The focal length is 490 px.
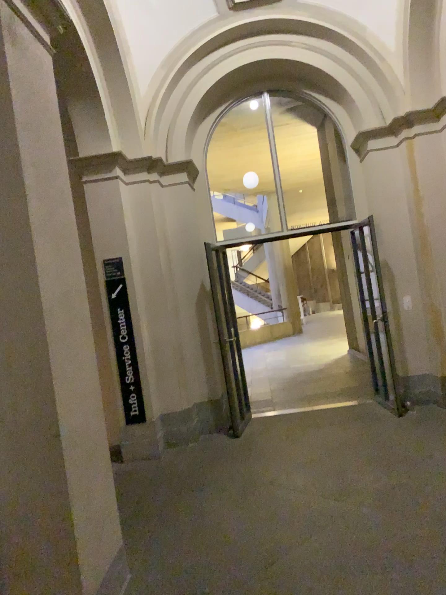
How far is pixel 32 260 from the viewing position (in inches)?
80.0

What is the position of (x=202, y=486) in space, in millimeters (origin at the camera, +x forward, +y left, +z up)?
(4004, 161, -1579)

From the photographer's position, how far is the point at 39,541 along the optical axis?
2004mm

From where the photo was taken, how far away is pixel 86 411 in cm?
230

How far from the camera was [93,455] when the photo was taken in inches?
88.8

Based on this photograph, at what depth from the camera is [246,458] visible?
4551mm

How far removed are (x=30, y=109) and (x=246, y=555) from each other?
261 centimetres

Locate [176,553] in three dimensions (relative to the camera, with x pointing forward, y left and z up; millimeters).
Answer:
(2957, 272, -1570)

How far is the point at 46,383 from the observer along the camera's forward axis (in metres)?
2.00

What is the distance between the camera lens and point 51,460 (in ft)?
6.58

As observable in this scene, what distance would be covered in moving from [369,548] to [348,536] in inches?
6.7

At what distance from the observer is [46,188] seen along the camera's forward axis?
2.25 meters

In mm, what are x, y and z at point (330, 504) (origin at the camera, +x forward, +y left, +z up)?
(3332, -729, -1440)

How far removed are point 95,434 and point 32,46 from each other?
185 cm

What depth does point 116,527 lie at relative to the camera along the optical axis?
2465 millimetres

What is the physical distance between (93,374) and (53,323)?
52 centimetres
